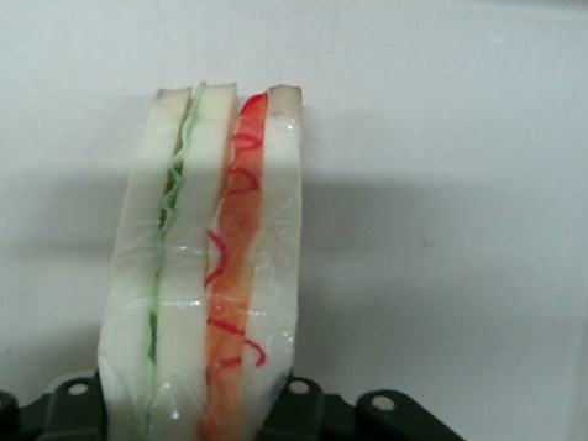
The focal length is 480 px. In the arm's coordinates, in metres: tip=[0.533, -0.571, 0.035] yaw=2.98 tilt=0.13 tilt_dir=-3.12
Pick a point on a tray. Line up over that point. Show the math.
Tray: pixel (11, 40)
Where the gripper would land: (203, 347)
Gap right in the picture ≈ -0.063 m
Gap up in the picture ≈ 0.105 m
Picture right, in the arm's axes = (cos(yaw), sin(yaw)) = (cos(2.98), sin(2.98)) = (-0.987, 0.161)
Picture up, in the arm's axes = (-sin(yaw), cos(yaw)) = (-0.161, -0.987)
Move = gap right × picture right + gap up × picture up = -0.063 × (-0.987, 0.161) + 0.105 × (-0.161, -0.987) = (0.045, -0.114) m
Goal = tip + move = (0.533, -0.571) + (0.045, -0.114) = (0.578, -0.685) m
Distance to move = √(0.045² + (-0.114)²) = 0.123 m
Lined up before the move (within 0.02 m)? 0.123 ≥ 0.02, so no
